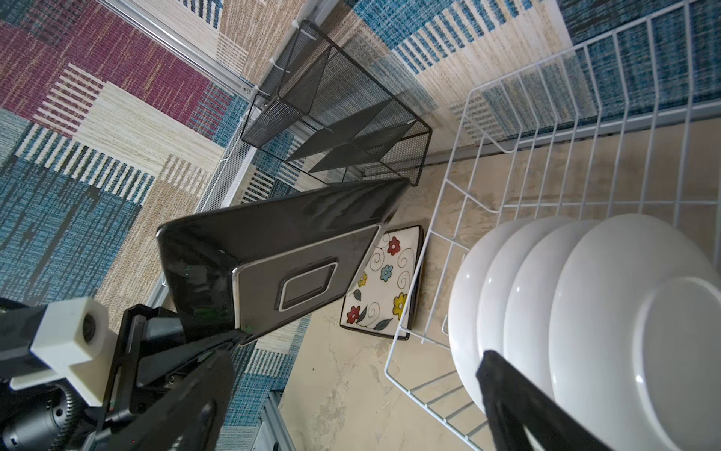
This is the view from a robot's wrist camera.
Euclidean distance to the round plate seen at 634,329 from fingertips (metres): 0.200
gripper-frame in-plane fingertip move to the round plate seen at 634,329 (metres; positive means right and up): 0.185, -0.047
